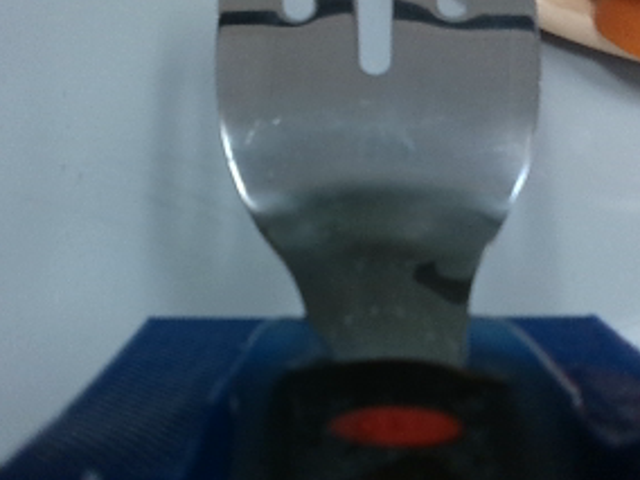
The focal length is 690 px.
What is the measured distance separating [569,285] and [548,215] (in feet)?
0.070

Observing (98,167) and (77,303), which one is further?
(98,167)

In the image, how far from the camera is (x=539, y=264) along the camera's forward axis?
18.4 cm

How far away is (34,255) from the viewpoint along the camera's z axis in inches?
7.28

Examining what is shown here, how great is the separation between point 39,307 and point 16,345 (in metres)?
0.011

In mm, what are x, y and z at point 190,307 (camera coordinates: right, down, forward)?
(-33, 17, 178)

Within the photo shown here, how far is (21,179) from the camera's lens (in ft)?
0.646

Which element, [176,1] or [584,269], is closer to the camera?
[584,269]

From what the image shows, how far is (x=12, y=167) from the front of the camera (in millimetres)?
199

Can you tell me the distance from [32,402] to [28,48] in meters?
0.117

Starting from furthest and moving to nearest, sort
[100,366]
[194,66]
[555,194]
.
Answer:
[194,66] → [555,194] → [100,366]

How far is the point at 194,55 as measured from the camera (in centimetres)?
21.8

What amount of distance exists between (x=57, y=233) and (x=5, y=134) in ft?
0.132

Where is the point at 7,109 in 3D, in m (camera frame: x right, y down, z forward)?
(-0.094, -0.040, 0.210)

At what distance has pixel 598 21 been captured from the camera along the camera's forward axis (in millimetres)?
198

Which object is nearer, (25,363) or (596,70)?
(25,363)

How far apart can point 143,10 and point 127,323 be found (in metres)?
0.111

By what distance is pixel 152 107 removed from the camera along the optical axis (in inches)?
8.24

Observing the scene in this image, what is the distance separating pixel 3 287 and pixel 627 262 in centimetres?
16.4

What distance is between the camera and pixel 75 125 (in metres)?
0.206

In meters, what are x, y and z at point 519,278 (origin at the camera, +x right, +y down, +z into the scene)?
(0.052, 0.010, 0.182)

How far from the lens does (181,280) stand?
0.182 meters

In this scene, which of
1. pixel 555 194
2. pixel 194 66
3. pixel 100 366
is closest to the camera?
pixel 100 366
